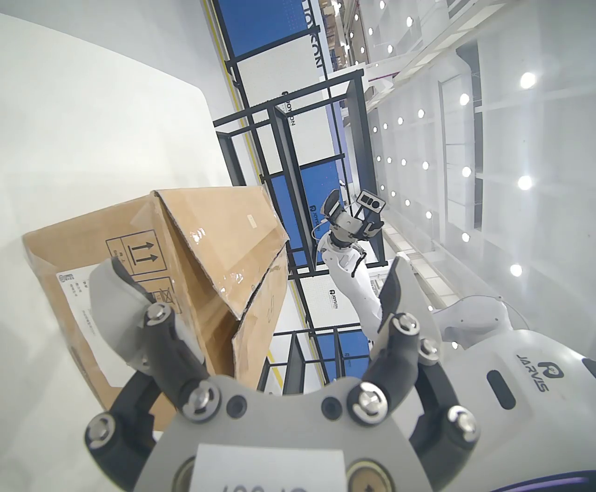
I'd like the distance from the camera to the point at (216, 109). In m, please. Round it. Reply in plain English.
Approximately 2.2 meters.
Range to the point at (514, 118)? In m, please. Round it. Reply in plain English.
Maybe 3.5 meters.
Checking: how far is the point at (411, 83) from my camera right now? In m, please. Round it. Reply in plain English.
Roughly 5.1 meters.
Tell me which of the point at (458, 440) and the point at (364, 60) sits nearer to the lens. Reply in plain English.
The point at (458, 440), it seems.
Between the point at (364, 60) and the point at (514, 118), how far is it? In m, please. Round it. Reply in plain English.
Just about 3.3 meters.
